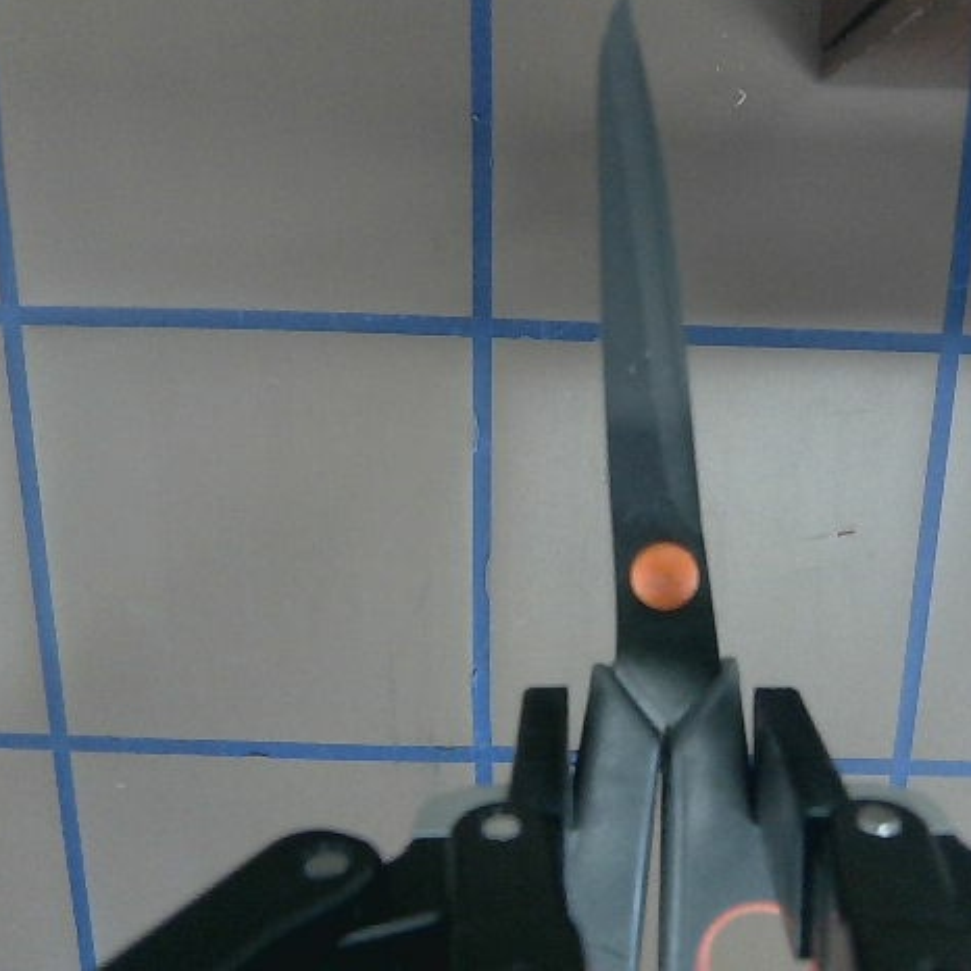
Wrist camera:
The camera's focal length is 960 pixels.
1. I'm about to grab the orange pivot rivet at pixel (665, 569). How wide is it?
Best guess: 0.4 in.
